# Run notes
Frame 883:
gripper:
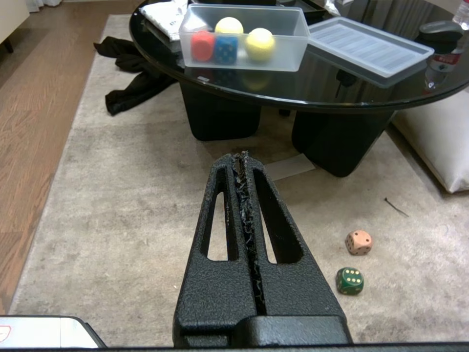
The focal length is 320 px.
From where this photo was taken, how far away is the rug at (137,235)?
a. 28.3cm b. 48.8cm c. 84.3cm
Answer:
c.
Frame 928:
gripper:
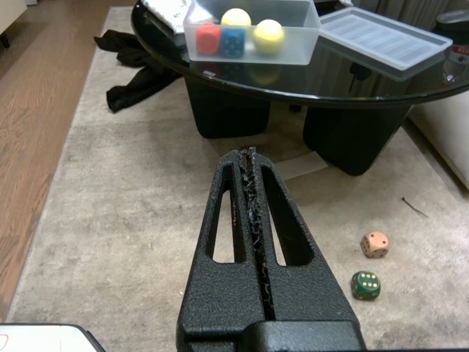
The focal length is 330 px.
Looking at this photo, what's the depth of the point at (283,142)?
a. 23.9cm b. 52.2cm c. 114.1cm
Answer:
c.
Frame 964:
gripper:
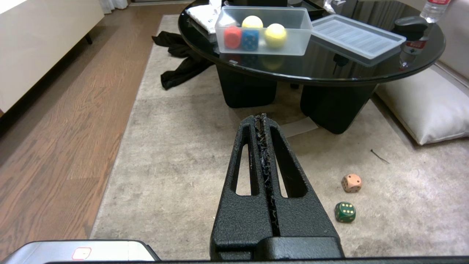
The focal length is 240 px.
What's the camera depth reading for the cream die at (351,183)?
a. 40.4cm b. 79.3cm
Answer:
b.
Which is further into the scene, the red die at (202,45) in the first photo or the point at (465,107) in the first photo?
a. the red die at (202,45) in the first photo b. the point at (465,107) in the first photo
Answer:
b.
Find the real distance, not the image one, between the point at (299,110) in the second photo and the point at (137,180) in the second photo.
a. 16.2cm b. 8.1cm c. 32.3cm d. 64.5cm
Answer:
d.
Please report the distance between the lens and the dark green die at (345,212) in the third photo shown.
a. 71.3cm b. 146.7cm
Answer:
a.
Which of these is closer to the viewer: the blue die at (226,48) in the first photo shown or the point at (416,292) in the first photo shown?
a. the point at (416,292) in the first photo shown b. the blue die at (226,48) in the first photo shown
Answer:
b.
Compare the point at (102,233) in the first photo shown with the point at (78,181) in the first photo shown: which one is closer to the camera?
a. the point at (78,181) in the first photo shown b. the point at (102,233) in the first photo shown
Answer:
b.
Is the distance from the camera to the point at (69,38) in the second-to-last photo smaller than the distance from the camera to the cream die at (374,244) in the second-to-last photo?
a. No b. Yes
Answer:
a.
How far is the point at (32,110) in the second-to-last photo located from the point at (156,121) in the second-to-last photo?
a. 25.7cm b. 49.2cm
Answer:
b.
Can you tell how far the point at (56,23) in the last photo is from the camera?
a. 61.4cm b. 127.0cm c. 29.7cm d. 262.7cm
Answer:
b.
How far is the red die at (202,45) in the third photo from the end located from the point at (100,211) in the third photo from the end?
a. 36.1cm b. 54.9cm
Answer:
b.
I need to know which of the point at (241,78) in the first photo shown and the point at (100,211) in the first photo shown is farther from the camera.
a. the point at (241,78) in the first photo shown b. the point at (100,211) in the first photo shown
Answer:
b.
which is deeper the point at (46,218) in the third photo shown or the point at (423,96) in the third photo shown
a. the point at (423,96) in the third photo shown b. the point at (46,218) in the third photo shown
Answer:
a.
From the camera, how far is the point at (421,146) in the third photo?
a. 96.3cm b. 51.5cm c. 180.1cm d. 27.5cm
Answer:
a.
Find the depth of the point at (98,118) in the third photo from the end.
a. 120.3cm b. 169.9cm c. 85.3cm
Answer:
a.
